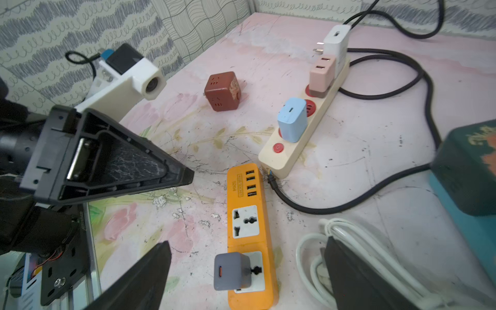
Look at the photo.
**Question:** A robot must reject the incorrect claim about distance to the camera. Which does it reject: the cube seen at [223, 92] is nearer or the plug seen at [292, 116] is nearer?
**Answer:** the cube is nearer

**Question:** If the items were numbered upward starting from the bottom of the picture, which of the orange socket strip seen at [245, 181] or the plug seen at [292, 116] gets the smaller number?
**Answer:** the orange socket strip

**Question:** Turn the image upside down: which of the orange socket strip seen at [245, 181] or the cube seen at [223, 92] would now appear higher?
**Answer:** the orange socket strip

**Question:** Suppose a laser rangefinder on the camera measures both. Which reflection returns later, the plug seen at [292, 116] or the cube seen at [223, 92]?
**Answer:** the cube

